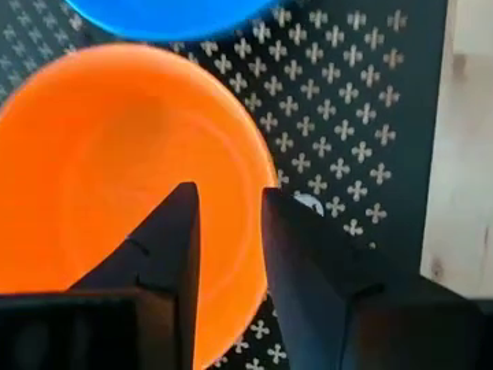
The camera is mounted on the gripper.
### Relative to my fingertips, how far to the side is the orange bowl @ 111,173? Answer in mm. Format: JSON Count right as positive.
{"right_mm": -49}

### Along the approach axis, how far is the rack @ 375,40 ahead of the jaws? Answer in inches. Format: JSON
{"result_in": 3.7}

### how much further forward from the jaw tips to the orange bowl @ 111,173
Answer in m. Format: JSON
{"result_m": 0.093}

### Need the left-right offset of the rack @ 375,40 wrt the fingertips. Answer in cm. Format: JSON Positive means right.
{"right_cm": 6.7}

